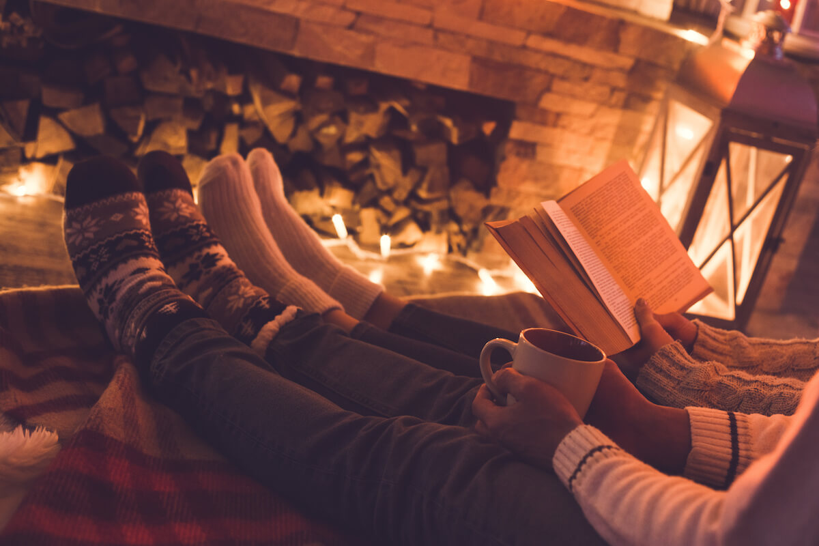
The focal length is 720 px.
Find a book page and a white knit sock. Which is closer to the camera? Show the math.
Book page: pixel (635, 241), depth ≈ 72.9 cm
White knit sock: pixel (306, 241), depth ≈ 99.4 cm
Depths: 72.9 < 99.4
Answer: book page
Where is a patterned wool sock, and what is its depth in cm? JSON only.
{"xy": [120, 259], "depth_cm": 77.6}
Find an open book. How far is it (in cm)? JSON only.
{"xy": [603, 257], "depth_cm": 70.4}
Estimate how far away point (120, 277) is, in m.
0.761
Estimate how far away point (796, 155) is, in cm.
111.3
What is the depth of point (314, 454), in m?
0.562
